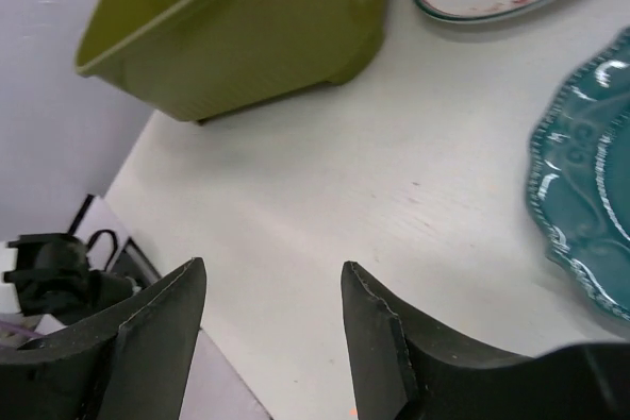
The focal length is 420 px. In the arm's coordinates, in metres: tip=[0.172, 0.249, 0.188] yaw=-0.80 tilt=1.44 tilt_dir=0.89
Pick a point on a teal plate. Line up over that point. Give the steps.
Teal plate: pixel (579, 181)
Where the gripper would land: (453, 354)
Offset right in the image ≈ 0.097 m
Offset up in the image ≈ 0.083 m
Image right, in the arm's axes = (cos(yaw), sin(yaw)) = (cos(-0.80), sin(-0.80)) = (0.697, -0.717)
Image up, in the arm's axes = (-sin(yaw), cos(yaw)) = (0.717, 0.697)
Move = offset right * image right + offset up * image up = 0.097 * (0.697, -0.717) + 0.083 * (0.717, 0.697) = (0.127, -0.012) m
Goal = tip + move = (0.172, 0.249) + (0.127, -0.012) = (0.299, 0.237) m
Distance to move = sqrt(0.127^2 + (-0.012)^2) = 0.128 m
Lined up to begin with (within 0.02 m)? 0.128 >= 0.02, so no
